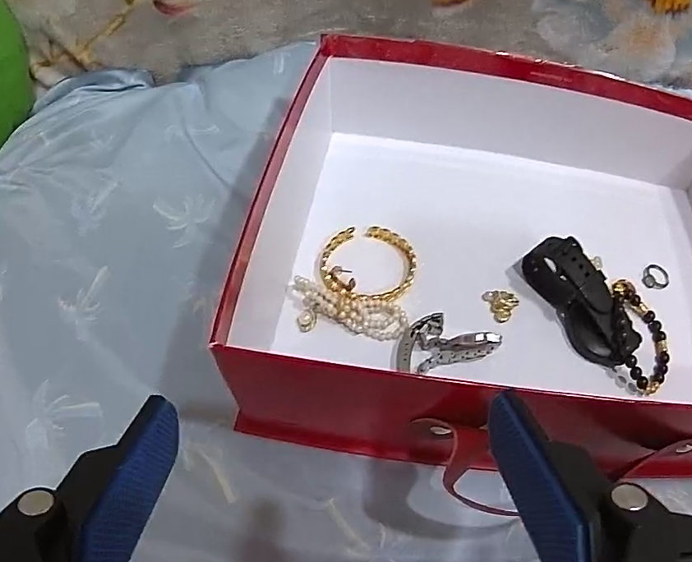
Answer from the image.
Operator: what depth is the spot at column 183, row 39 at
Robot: Relative to the camera, the spot at column 183, row 39 sits at a depth of 43.3 centimetres.
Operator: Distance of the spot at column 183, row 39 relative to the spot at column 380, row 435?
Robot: A straight line from the spot at column 380, row 435 to the spot at column 183, row 39 would be 40.5 centimetres long.
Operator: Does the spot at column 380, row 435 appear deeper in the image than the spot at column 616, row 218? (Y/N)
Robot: N
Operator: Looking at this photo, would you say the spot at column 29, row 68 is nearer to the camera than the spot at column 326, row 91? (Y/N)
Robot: N
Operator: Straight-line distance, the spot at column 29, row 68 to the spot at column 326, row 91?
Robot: The distance of the spot at column 29, row 68 from the spot at column 326, row 91 is about 36.7 centimetres.
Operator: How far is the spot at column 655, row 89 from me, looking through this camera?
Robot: The distance from the camera to the spot at column 655, row 89 is 30.2 centimetres.
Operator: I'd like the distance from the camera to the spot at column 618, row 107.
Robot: The camera is separated from the spot at column 618, row 107 by 32.1 centimetres.
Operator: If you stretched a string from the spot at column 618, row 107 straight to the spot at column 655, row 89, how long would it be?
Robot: The direct distance between the spot at column 618, row 107 and the spot at column 655, row 89 works out to 3.3 centimetres.
